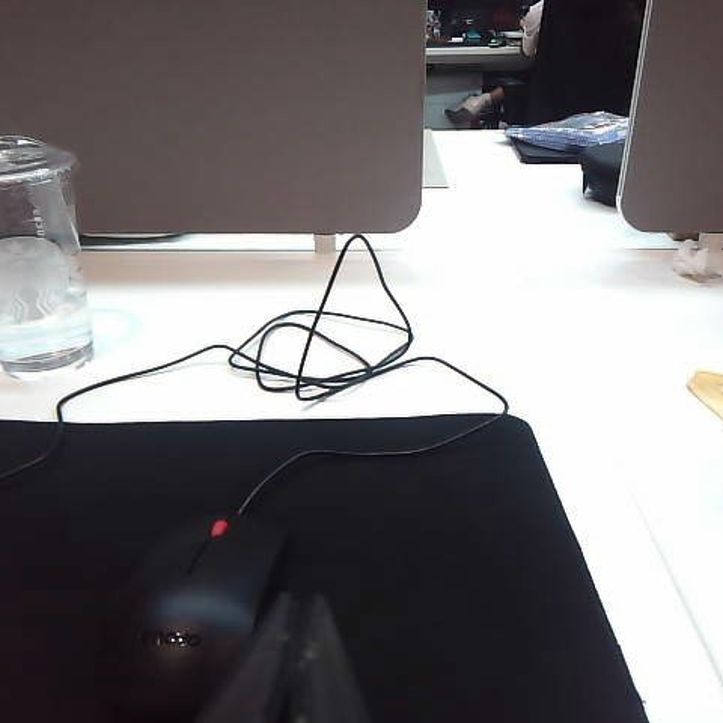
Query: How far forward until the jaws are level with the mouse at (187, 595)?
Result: about 11.5 cm
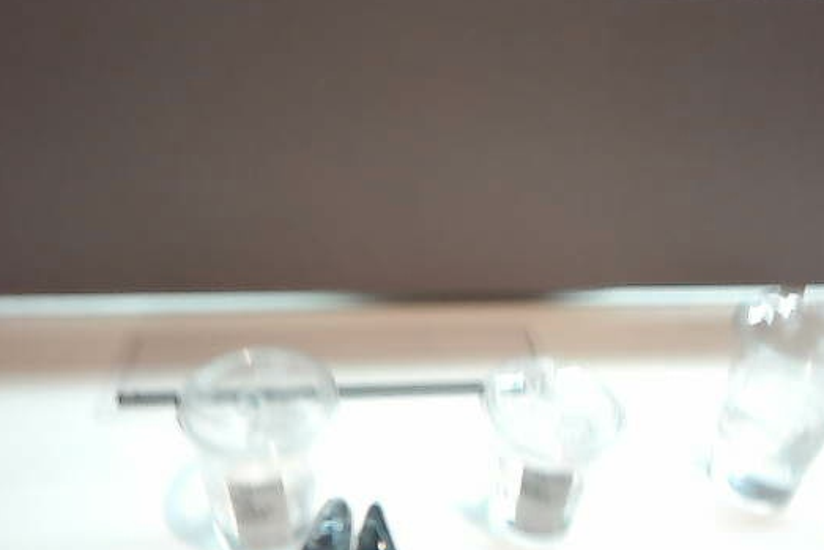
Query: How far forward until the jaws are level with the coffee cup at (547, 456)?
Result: about 25.7 cm
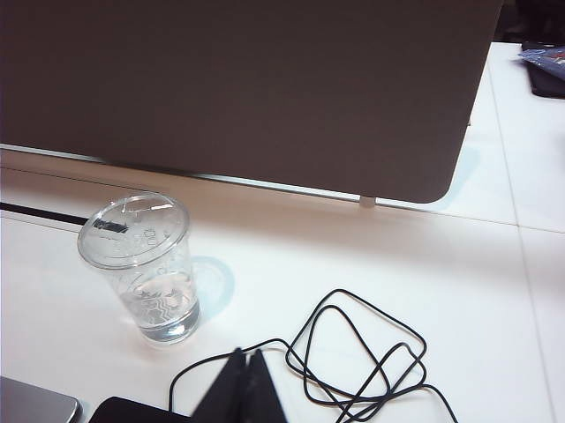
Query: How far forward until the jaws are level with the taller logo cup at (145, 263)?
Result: about 19.5 cm
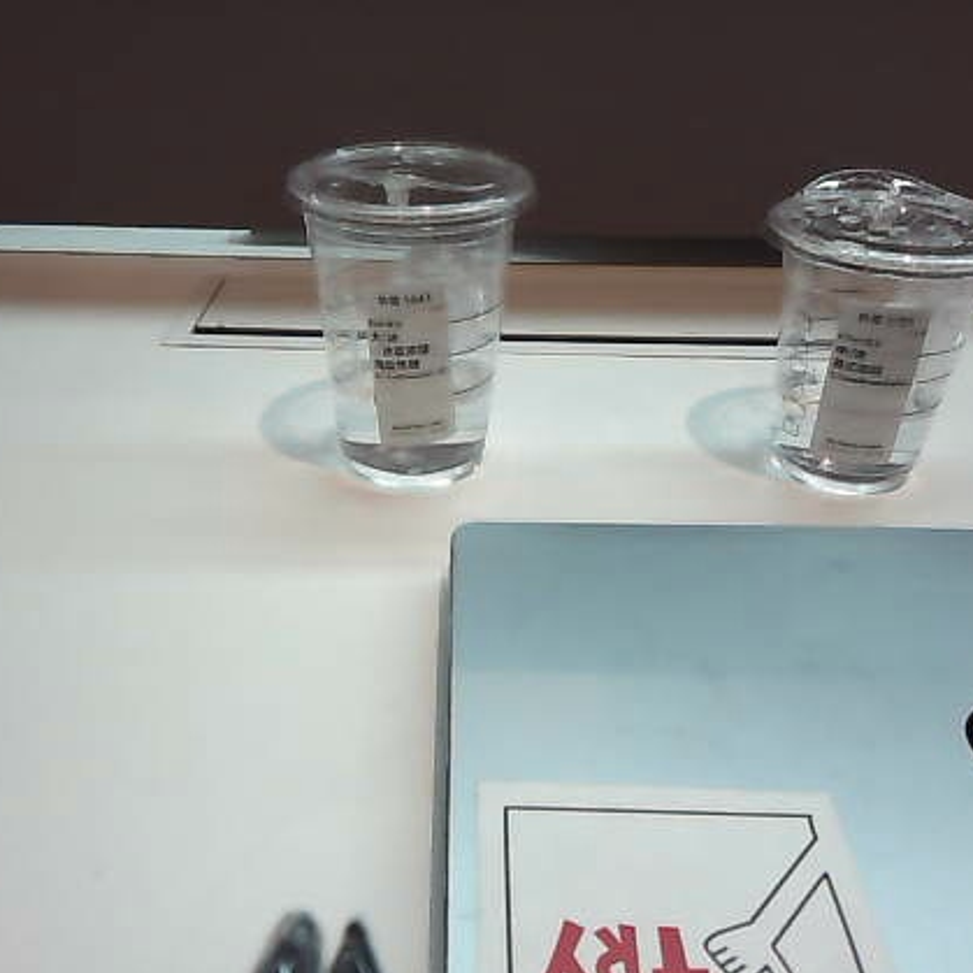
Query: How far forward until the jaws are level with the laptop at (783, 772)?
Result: about 15.3 cm
